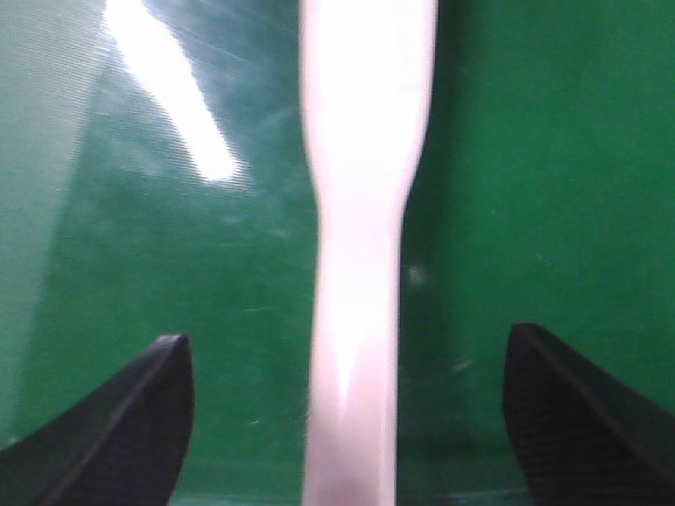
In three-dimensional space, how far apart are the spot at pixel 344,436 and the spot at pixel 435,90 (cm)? 13.3 cm
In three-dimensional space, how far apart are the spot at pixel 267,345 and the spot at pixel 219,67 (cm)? 11.1 cm
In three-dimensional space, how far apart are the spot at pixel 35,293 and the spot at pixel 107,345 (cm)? 3.5 cm
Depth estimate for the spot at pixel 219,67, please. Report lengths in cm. 22.1 cm
